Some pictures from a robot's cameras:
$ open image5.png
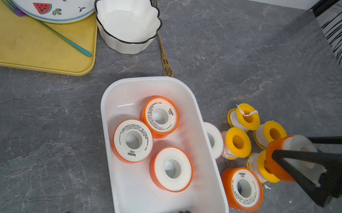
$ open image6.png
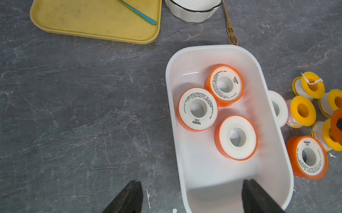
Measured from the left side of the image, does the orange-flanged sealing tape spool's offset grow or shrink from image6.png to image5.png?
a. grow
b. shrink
b

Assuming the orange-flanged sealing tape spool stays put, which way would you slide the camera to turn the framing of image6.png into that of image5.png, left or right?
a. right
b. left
a

